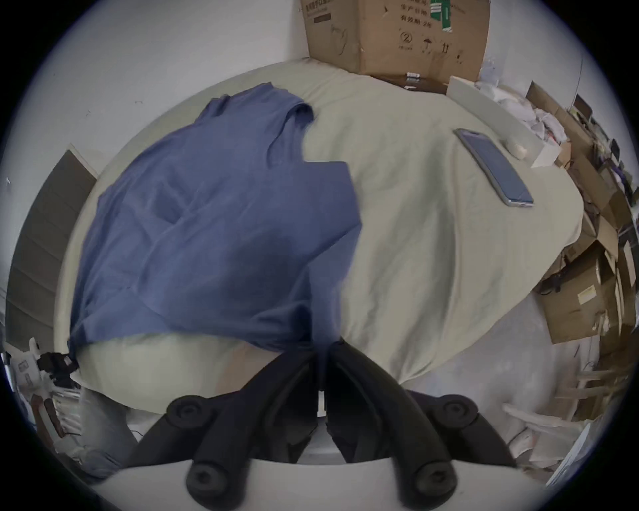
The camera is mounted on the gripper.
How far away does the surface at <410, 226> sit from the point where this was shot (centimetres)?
roughly 14.4 centimetres
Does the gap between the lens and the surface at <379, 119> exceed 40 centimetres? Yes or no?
no
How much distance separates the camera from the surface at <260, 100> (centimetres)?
roughly 27.1 centimetres
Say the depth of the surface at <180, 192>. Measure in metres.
roughly 0.177 metres
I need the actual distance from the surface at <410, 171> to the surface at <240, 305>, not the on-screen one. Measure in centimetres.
roughly 20.1 centimetres
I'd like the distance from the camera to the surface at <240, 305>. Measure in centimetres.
roughly 12.5 centimetres
